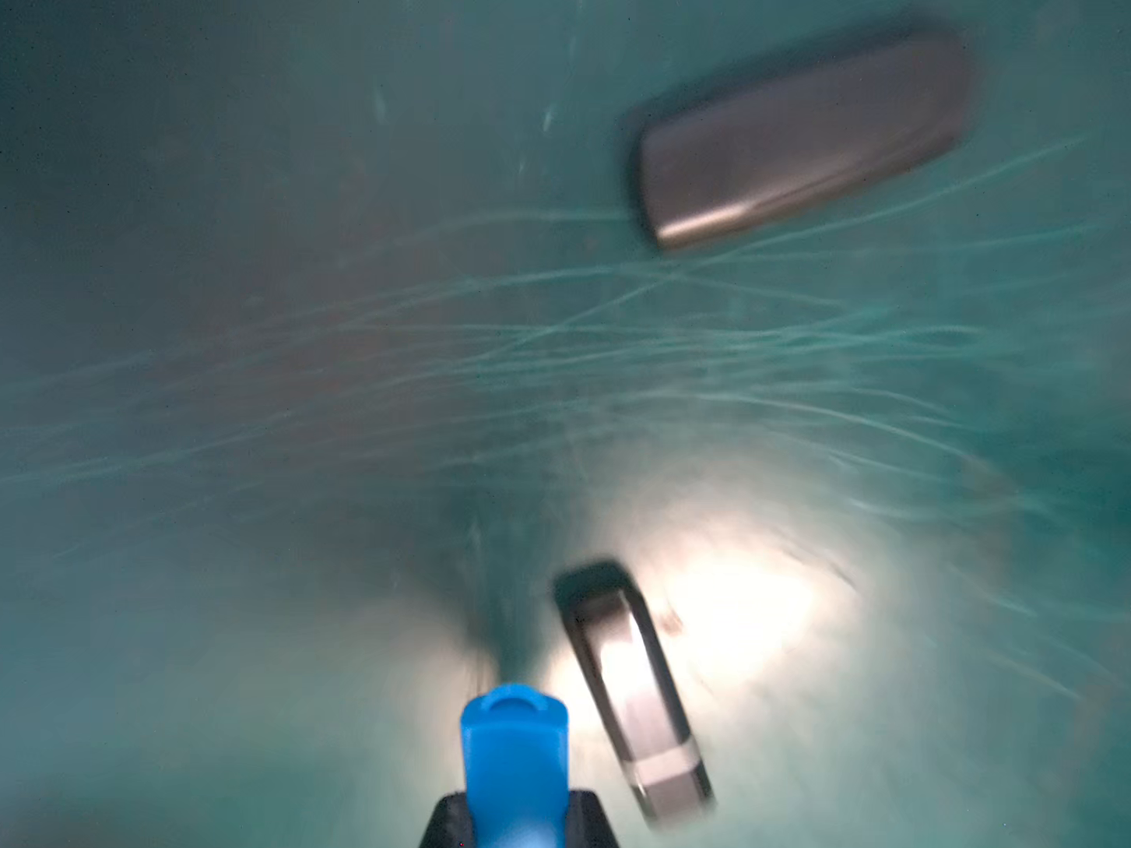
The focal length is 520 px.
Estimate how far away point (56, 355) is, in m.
0.10
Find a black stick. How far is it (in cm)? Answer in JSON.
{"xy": [633, 695], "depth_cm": 11.6}
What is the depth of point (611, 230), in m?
0.09
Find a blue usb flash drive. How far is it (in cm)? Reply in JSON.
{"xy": [514, 752], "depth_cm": 8.4}
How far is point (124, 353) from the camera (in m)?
0.10
